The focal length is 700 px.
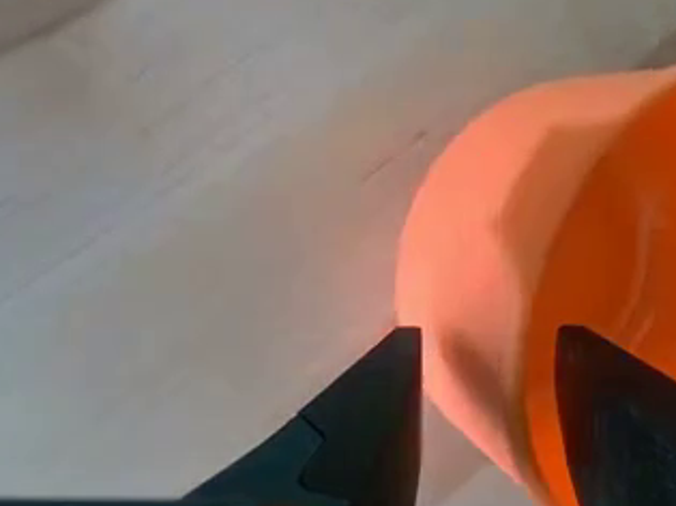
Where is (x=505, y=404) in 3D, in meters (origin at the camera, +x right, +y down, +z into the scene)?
(0.025, 0.022, 0.101)

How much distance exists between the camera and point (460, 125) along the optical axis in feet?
0.46

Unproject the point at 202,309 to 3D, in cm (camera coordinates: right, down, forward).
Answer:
(-2.4, 1.0, 13.0)

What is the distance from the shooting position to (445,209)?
0.417 ft

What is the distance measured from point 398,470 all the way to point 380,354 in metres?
0.02

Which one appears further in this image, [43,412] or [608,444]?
[43,412]

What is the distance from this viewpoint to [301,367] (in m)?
0.14

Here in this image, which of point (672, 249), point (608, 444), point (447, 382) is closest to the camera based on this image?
point (608, 444)

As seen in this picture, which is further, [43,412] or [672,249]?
[672,249]

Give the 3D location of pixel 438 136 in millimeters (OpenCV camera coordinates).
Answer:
(21, -24, 140)

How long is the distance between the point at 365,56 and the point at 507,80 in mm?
32

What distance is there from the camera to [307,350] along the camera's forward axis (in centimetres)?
13.9

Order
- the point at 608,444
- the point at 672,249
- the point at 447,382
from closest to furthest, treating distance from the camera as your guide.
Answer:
the point at 608,444 → the point at 447,382 → the point at 672,249

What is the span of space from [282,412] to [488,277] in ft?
0.18

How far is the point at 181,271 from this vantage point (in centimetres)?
12.8

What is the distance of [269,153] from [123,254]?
3.0 centimetres

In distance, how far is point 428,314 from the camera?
126 millimetres

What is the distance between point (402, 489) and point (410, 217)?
0.07 meters

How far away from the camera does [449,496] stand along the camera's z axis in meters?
0.16

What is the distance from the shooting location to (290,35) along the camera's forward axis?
0.413 feet

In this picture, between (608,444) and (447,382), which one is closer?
(608,444)

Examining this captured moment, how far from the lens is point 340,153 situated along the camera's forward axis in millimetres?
133
